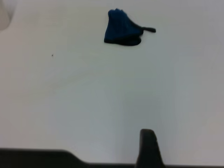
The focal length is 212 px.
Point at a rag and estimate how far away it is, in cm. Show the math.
Location: (120, 28)
Opposite edges: (107, 25), (155, 32)
Size in pixels = √((155 − 107)² + (32 − 25)²) = 49 px
Real size ≈ 14.0 cm
Distance from the camera = focal length × real size / size in pixels = 212 × 14.0 / 49 = 60.6 cm
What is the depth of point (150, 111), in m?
0.510
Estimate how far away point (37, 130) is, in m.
0.489
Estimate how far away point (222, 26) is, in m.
0.635
